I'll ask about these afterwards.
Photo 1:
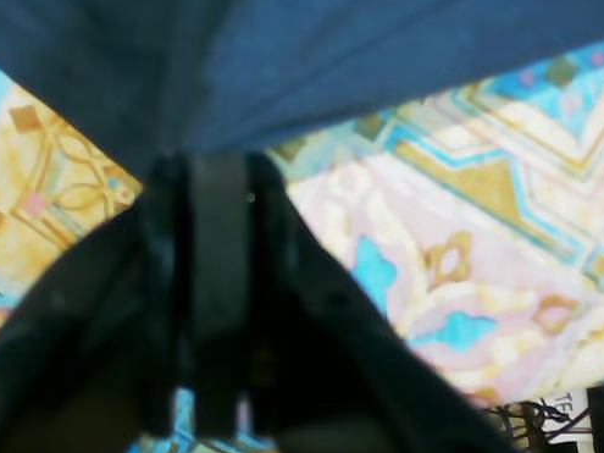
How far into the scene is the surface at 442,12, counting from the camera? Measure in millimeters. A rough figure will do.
The depth is 170 millimeters.
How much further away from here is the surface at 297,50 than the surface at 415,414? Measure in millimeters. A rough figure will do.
The gap is 97 millimeters.
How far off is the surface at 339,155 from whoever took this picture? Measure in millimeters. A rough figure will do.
Close to 191 millimeters.
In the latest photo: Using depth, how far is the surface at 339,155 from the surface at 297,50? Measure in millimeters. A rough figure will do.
Looks like 36 millimeters.
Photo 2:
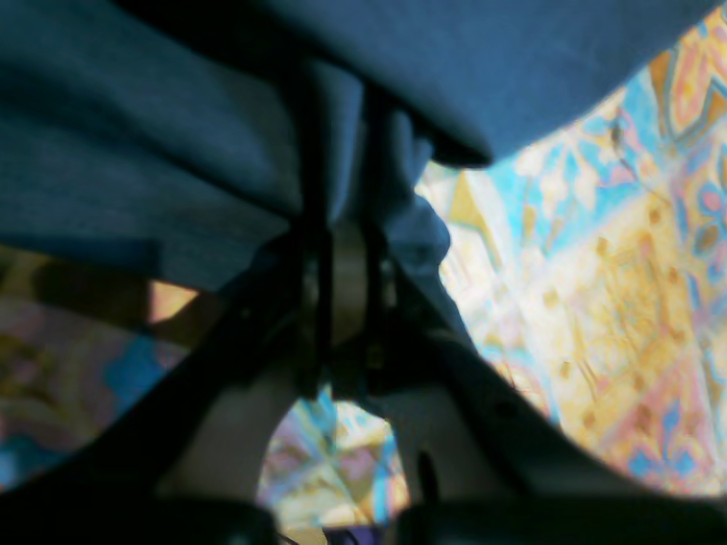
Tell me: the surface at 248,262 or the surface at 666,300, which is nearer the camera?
The closer one is the surface at 248,262.
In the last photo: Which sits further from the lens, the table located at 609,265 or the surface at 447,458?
The table located at 609,265 is deeper.
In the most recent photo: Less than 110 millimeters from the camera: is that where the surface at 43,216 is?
Yes.
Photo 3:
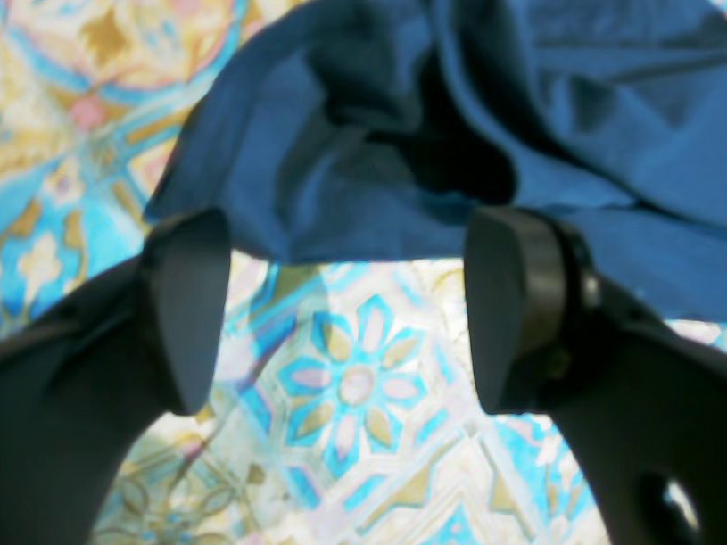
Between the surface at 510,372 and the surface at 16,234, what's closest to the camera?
The surface at 510,372, it seems.
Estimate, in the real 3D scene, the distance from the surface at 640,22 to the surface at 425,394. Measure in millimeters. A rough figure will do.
It's about 209 millimeters.
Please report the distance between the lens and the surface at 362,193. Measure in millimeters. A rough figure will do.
182 millimeters from the camera.
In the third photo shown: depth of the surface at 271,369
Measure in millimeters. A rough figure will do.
Estimated at 188 millimeters.
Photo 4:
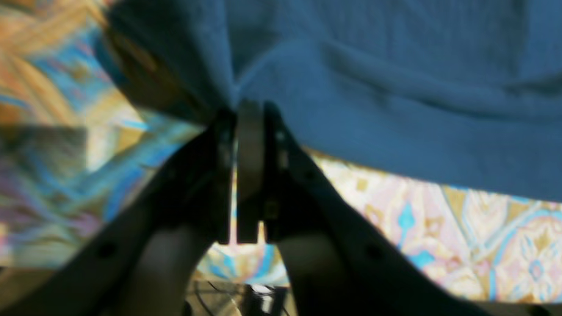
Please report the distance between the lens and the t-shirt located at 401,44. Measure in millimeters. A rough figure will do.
I'd estimate 171 millimeters.
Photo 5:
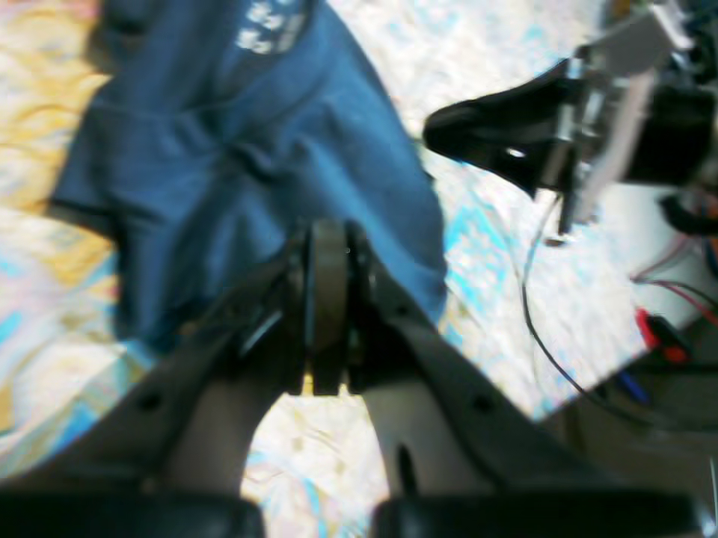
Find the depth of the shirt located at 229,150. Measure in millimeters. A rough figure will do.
Depth: 211 millimeters.
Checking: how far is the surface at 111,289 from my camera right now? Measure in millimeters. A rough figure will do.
That's 163 millimeters.
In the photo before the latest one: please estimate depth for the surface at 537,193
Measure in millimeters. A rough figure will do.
That's 226 millimeters.
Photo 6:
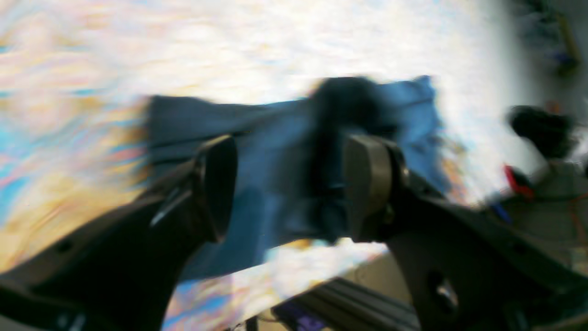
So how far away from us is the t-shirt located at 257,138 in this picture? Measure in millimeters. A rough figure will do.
The depth is 250 millimeters.
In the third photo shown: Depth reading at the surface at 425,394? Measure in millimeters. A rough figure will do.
214 millimeters.
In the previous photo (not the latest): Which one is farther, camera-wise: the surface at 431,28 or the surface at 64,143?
the surface at 431,28
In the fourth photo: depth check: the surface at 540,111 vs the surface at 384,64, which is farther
The surface at 540,111 is the more distant one.
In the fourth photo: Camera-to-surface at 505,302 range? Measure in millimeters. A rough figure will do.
Depth: 253 millimeters.
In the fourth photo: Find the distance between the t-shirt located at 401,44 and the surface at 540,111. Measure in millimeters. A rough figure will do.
Just about 101 millimeters.
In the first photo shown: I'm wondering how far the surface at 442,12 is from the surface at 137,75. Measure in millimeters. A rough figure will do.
Looks like 82 millimeters.
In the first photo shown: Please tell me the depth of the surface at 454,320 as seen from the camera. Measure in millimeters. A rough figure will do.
About 197 millimeters from the camera.
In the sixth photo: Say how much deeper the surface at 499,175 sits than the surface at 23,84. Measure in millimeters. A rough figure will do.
Depth difference is 480 millimeters.
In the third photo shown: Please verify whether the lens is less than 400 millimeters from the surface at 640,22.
Yes.
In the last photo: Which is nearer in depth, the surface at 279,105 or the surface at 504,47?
The surface at 279,105 is closer to the camera.
